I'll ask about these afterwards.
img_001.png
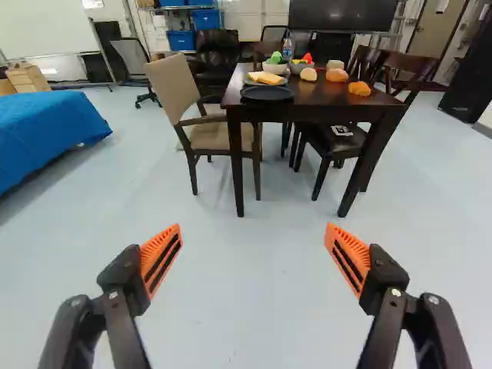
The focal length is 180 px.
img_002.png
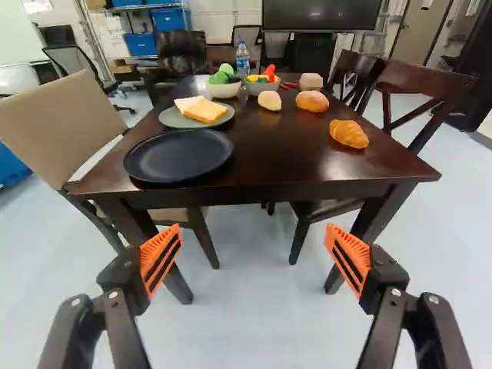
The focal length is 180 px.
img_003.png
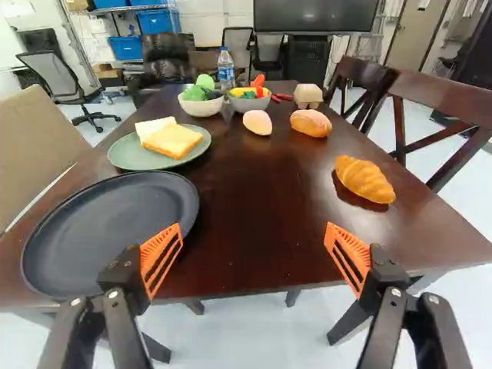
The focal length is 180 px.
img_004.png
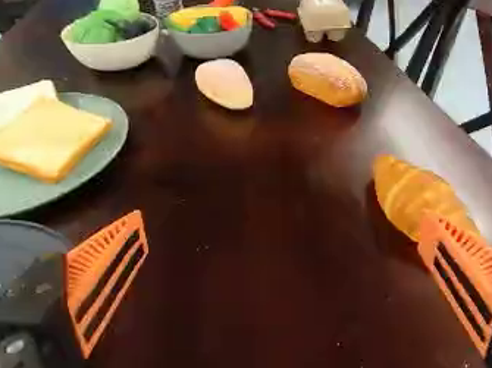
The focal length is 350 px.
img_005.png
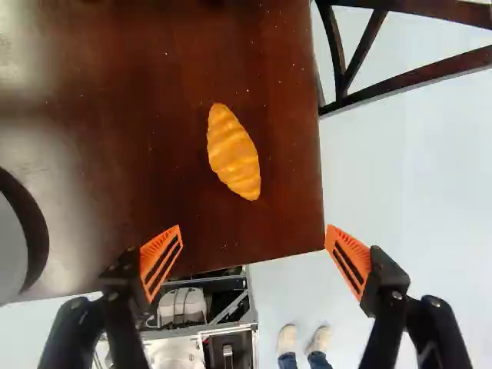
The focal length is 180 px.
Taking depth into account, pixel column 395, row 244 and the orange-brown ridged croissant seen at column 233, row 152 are 1.43 m apart.
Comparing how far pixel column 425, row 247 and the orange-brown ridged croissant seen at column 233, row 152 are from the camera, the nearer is the orange-brown ridged croissant seen at column 233, row 152.
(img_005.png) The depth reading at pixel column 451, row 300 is 1.37 m.
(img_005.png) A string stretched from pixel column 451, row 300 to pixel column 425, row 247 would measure 0.60 m.
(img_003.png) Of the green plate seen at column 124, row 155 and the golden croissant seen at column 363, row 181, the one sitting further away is the green plate.
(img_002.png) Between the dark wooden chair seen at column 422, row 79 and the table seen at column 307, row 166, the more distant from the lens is the dark wooden chair.
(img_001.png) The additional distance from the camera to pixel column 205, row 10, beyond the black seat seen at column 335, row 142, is 1.81 m.
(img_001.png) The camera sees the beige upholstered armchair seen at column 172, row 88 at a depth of 0.95 m.
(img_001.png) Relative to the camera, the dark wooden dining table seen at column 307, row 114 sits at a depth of 0.77 m.
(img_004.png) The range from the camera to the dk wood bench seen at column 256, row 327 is 0.29 m.
